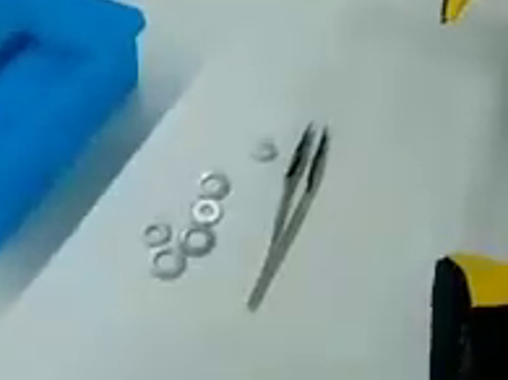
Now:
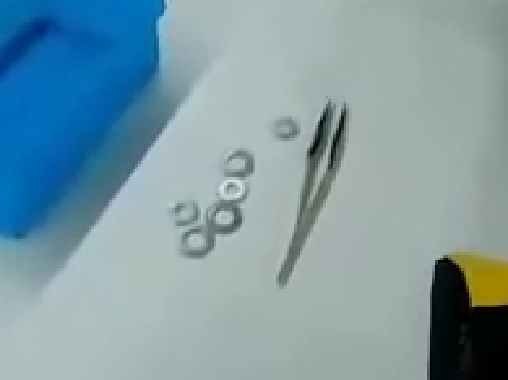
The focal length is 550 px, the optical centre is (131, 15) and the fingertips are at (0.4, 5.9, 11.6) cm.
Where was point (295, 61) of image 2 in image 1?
[277, 82]
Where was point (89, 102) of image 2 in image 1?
[66, 118]
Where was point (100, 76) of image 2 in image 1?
[77, 92]
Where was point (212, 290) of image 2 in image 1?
[185, 311]
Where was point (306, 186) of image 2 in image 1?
[282, 209]
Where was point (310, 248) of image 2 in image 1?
[284, 272]
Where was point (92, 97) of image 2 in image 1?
[69, 113]
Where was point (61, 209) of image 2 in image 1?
[32, 226]
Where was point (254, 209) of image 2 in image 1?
[227, 232]
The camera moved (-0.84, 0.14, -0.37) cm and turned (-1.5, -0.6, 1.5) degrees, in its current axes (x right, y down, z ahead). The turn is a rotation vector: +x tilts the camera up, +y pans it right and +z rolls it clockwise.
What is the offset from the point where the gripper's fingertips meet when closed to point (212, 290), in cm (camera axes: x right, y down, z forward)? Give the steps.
In image 1: (185, 311)
Lens distortion: too large to triangulate
Depth by eye ≈ 23.3 cm
Right of the camera ≈ 3.8 cm
Down from the camera ≈ 12.9 cm
Offset = (right, down, depth) − fingertips = (3.8, 12.9, 23.3) − (0.4, 5.9, 11.6) = (3.4, 7.0, 11.7) cm
If I closed now, would that point be between the fingertips? no
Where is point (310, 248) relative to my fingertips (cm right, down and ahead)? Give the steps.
In image 1: (284, 272)
Lens distortion: too large to triangulate
Depth by eye ≈ 24.3 cm
Right of the camera ≈ 8.8 cm
Down from the camera ≈ 11.5 cm
Offset = (right, down, depth) − fingertips = (8.8, 11.5, 24.3) − (0.4, 5.9, 11.6) = (8.4, 5.6, 12.7) cm
If I closed now, would that point be between the fingertips? no
